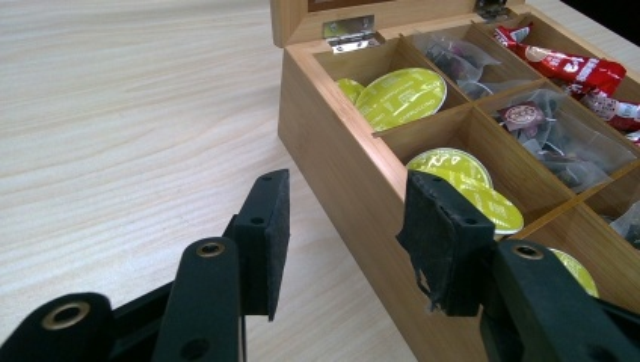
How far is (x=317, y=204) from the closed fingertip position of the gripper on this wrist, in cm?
10.3

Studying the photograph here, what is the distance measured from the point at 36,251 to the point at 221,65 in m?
0.19

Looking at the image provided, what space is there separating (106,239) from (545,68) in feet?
0.94

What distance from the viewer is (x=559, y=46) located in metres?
0.25

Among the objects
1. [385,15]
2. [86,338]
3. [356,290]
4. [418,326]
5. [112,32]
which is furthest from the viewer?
[112,32]

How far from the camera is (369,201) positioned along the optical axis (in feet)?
0.53

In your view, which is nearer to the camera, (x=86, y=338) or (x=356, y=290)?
(x=86, y=338)

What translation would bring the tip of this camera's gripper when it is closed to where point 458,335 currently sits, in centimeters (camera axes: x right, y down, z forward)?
(4.6, 5.5, 1.8)

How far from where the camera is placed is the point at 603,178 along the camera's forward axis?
0.505 ft

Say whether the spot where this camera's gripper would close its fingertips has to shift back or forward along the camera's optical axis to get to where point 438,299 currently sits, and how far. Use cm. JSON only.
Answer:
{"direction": "back", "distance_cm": 3.3}

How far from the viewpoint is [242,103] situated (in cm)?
26.1

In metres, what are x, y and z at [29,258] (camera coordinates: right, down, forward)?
(-0.152, 0.041, 0.170)

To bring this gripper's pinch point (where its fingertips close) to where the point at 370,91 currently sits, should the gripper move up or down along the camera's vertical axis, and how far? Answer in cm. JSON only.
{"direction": "up", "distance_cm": 6.4}

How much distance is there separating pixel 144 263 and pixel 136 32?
0.23 metres

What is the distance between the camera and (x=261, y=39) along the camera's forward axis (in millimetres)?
318

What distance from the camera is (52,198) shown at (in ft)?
0.63

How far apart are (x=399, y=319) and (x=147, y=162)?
183 millimetres

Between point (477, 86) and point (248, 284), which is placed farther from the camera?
point (477, 86)

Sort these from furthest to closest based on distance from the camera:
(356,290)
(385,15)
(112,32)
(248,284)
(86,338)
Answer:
1. (112,32)
2. (385,15)
3. (356,290)
4. (248,284)
5. (86,338)

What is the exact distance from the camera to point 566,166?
16.3 cm

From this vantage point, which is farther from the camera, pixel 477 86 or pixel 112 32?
pixel 112 32

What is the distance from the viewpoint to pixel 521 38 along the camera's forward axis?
10.17 inches

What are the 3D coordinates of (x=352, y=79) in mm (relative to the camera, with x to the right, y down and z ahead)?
(22, -68, 218)

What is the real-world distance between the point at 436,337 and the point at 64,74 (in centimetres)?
31.3

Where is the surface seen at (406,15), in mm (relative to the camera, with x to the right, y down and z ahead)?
(58, -112, 220)

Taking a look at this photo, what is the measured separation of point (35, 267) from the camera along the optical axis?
168 mm

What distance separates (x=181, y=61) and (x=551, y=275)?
11.83 inches
